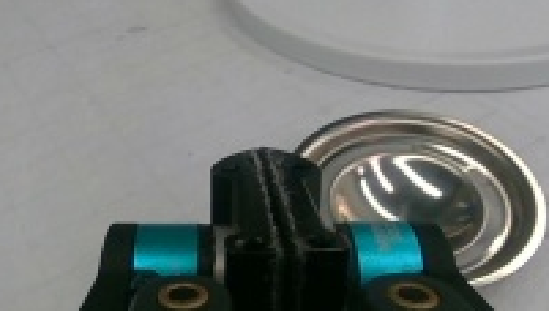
**What is the distance between the camera and the surface at (6, 167) in mm? Reply in plain English.**
That's 209 millimetres.

**What is the distance between the camera and the surface at (206, 91) in mm? Reply in plain English.**
That's 242 millimetres.

**What is the distance between the camera and the surface at (157, 94) in mm? Reply in plain English.**
That's 241 millimetres.

**What is the distance between the camera and the surface at (326, 301) in mm? Reply in plain English.**
That's 75 millimetres.

**What is the distance between the camera and the surface at (36, 279) in mm? Reply in plain English.**
That's 169 millimetres.

**What is the distance between the camera and the surface at (288, 249) in mm? Reply in plain English.**
That's 77 millimetres.

